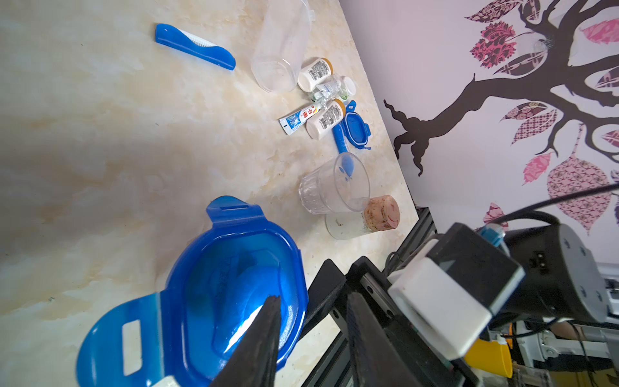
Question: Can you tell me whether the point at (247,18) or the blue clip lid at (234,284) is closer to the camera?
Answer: The blue clip lid at (234,284)

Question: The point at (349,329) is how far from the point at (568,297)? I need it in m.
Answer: 0.163 m

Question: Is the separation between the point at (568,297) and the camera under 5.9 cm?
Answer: No

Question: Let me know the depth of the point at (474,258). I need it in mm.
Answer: 95 mm

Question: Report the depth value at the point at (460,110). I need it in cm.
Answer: 59.0 cm

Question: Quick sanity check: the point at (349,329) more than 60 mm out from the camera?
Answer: Yes

